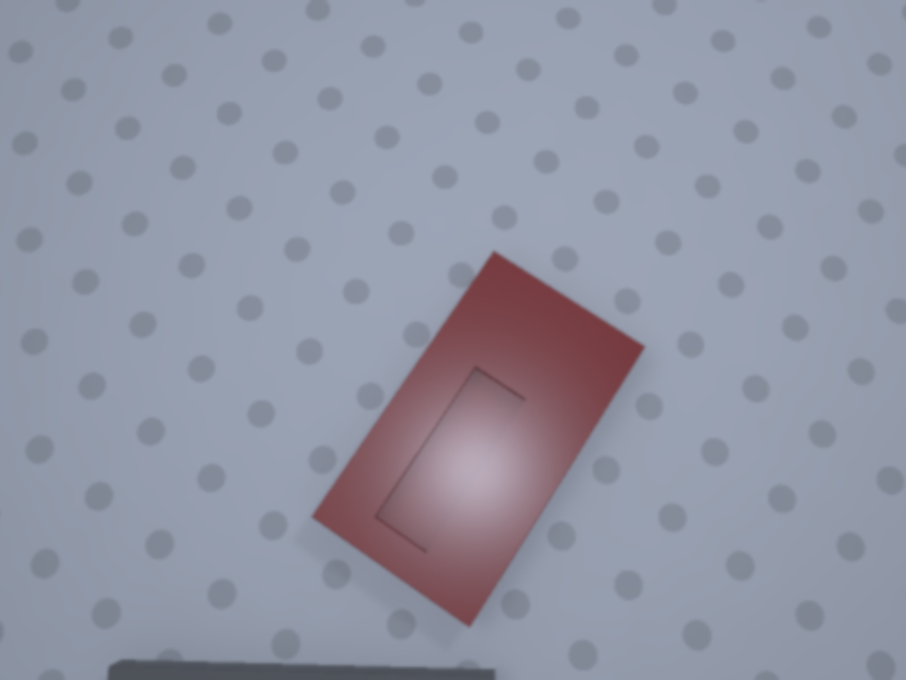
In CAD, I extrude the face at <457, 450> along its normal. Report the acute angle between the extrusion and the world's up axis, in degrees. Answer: Approximately 0°.
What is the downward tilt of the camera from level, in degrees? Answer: Approximately 79°.
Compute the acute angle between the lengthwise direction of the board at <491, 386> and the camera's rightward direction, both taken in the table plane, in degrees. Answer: Approximately 56°.
